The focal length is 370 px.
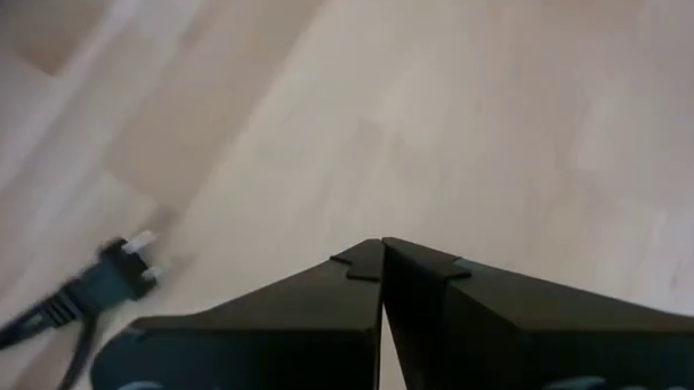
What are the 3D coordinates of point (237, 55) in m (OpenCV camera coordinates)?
(-0.052, -0.067, 0.177)

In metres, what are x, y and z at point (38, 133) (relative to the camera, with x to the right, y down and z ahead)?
(-0.141, -0.028, 0.165)

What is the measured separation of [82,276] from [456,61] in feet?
0.629

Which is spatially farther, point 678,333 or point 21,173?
point 21,173

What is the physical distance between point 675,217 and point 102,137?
0.263 meters

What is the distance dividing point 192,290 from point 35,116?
110 millimetres

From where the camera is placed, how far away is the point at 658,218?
0.167 m

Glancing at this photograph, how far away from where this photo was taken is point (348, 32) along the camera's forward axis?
181 millimetres

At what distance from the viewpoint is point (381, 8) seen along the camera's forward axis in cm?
18.5

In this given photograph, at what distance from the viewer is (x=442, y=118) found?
0.568ft

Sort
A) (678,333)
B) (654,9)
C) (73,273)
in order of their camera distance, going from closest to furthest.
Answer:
1. (678,333)
2. (73,273)
3. (654,9)

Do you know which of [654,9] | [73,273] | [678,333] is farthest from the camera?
[654,9]

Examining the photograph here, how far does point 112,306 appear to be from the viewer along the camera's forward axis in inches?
5.87

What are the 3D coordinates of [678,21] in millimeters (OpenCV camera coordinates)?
(171, -90, 191)

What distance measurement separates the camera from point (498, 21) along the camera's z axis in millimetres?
186

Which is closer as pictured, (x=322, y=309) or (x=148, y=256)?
(x=322, y=309)

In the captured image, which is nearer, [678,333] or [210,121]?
[678,333]

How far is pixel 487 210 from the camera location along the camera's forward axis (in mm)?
165

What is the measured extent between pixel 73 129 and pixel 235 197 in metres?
0.082

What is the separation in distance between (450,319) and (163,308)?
13.1 centimetres

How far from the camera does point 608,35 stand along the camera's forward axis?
0.187 metres

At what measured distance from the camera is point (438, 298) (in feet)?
0.212

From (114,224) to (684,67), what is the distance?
28.1cm
